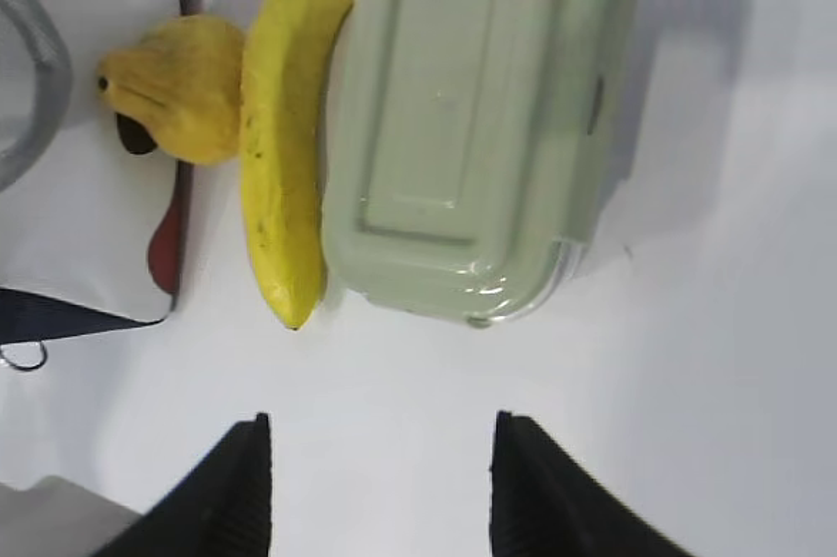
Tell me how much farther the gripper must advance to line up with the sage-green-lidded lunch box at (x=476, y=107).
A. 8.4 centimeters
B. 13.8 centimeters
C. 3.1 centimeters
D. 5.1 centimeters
B
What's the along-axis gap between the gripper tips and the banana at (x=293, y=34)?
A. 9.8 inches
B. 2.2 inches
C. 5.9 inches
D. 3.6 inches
A
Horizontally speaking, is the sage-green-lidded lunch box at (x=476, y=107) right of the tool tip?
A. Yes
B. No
A
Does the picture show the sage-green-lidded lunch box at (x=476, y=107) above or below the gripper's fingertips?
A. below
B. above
B
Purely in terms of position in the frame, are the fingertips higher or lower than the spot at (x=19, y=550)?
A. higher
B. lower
A
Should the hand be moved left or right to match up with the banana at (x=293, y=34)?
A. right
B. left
B
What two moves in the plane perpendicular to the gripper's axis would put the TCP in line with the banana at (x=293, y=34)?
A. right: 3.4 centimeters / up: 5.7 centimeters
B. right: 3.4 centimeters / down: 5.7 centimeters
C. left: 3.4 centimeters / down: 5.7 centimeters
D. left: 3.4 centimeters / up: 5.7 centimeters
D
